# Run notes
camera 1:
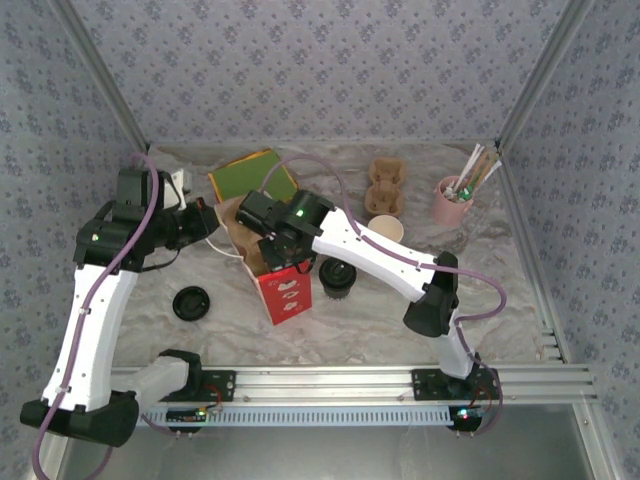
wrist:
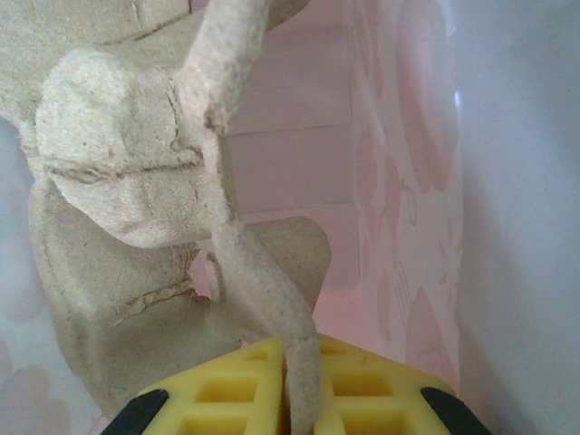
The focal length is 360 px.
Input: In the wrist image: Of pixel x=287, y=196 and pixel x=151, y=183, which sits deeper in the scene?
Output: Pixel x=287, y=196
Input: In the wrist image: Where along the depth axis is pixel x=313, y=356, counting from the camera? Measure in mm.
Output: 61 millimetres
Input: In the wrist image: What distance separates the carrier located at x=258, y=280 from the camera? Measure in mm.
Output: 62 millimetres
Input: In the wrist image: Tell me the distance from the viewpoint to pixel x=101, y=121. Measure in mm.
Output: 68 millimetres
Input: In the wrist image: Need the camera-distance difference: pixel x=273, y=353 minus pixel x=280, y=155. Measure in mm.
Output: -216 millimetres
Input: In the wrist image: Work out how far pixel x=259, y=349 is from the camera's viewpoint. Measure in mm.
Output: 80 millimetres
